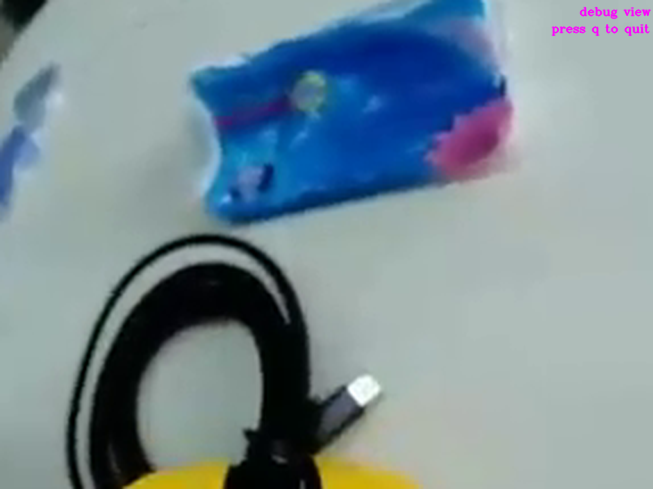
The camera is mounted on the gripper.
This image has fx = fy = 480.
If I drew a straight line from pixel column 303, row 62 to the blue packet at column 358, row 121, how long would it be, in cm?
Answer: I'd say 3.6 centimeters.
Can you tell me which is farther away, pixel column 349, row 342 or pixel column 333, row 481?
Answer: My answer is pixel column 349, row 342.
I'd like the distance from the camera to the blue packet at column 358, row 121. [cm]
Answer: Approximately 18.2 centimeters.
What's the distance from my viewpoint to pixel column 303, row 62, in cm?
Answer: I'd estimate 19.0 centimeters.
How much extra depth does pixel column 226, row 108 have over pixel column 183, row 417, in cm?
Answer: About 4.0 centimeters.
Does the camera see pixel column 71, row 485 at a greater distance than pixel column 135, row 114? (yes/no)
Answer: no
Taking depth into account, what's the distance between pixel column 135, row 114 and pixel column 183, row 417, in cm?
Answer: It comes to 21.7 centimeters.
